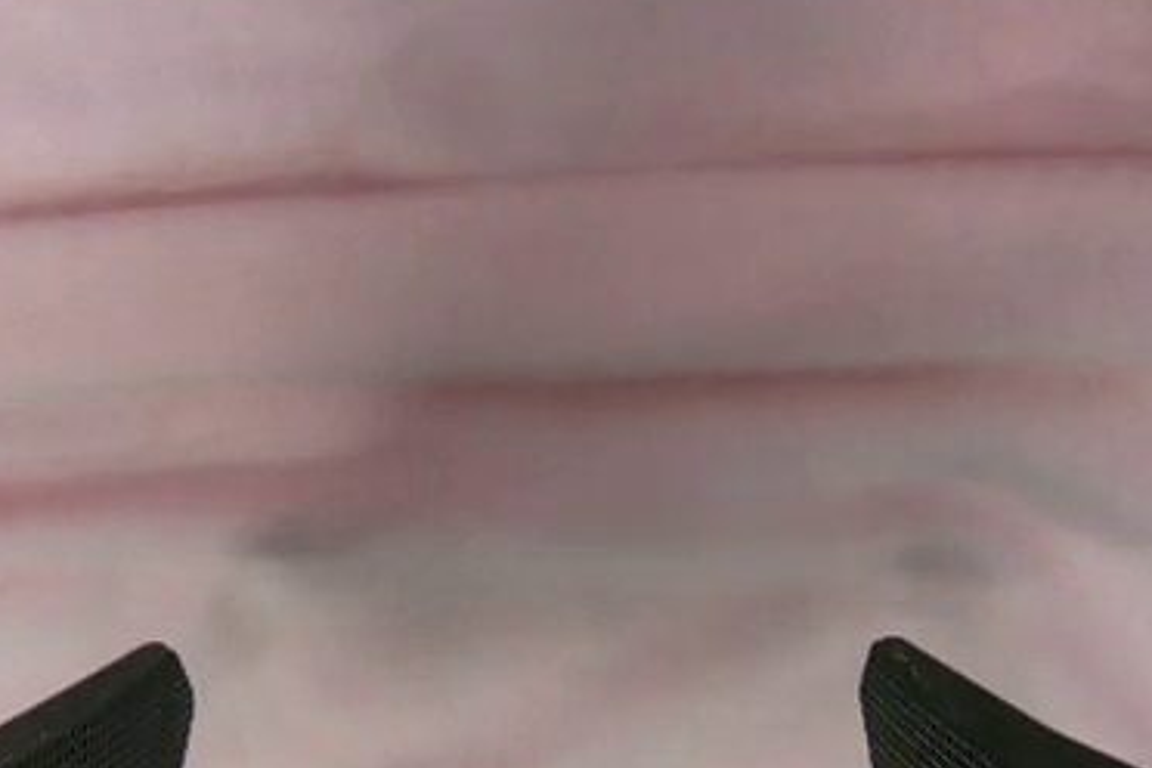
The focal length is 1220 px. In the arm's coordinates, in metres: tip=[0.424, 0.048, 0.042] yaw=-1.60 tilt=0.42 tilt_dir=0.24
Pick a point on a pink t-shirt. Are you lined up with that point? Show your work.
Pink t-shirt: at (518, 255)
Where the gripper would land: (543, 563)
Error right in the image ≈ -0.002 m
Error up in the image ≈ 0.044 m
Image right, in the arm's axes = (cos(yaw), sin(yaw)) = (cos(-1.60), sin(-1.60)) = (-0.029, -1.000)
Image up, in the arm's axes = (-sin(yaw), cos(yaw)) = (1.000, -0.029)
Move = error right × image right + error up × image up = -0.002 × (-0.029, -1.000) + 0.044 × (1.000, -0.029) = (0.044, 0.001) m
Goal = tip + move = (0.424, 0.048) + (0.044, 0.001) = (0.468, 0.049) m
Distance to move = √(0.044² + 0.001²) = 0.044 m
Lined up (within 0.02 m)? 0.044 ≥ 0.02, so no
